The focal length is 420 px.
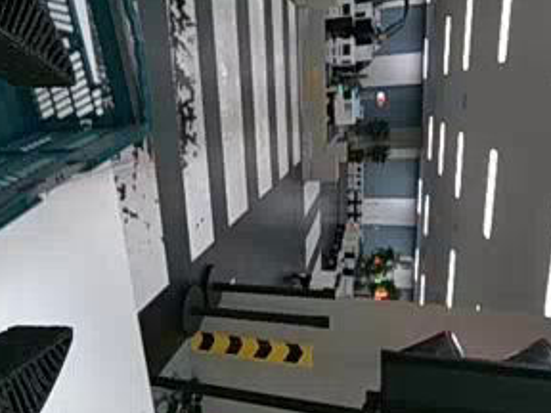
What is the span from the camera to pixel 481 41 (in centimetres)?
679.8

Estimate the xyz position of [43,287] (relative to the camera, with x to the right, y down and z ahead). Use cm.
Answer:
(-28.8, 10.1, 48.4)

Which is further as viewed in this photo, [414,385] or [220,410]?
[220,410]

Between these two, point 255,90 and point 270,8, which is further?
point 270,8

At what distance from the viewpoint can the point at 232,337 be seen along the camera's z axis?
2631 mm

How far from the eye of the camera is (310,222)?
772.7cm

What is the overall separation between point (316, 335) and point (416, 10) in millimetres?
13627

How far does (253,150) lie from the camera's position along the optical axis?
4.020 meters

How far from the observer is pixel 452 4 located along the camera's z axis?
362.68 inches

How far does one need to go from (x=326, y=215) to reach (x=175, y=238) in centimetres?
789.5

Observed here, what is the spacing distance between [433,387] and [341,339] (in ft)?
3.406

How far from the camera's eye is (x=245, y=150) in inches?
149.29

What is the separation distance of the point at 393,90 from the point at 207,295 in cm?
1298.7

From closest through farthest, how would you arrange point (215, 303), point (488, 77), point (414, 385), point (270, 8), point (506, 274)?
1. point (414, 385)
2. point (215, 303)
3. point (270, 8)
4. point (506, 274)
5. point (488, 77)

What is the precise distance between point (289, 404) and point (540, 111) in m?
4.118

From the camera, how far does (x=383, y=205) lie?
14.921m

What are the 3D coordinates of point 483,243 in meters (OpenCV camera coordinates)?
(3.004, 0.548, 6.405)

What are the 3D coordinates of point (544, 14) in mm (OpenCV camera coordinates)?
(2627, -1899, 4375)

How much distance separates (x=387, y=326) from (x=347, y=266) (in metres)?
7.212

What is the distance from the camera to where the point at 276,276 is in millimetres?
5081

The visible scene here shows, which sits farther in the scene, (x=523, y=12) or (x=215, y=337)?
(x=523, y=12)

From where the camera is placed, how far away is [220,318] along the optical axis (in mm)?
2826

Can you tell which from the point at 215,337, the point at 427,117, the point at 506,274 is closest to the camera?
the point at 215,337
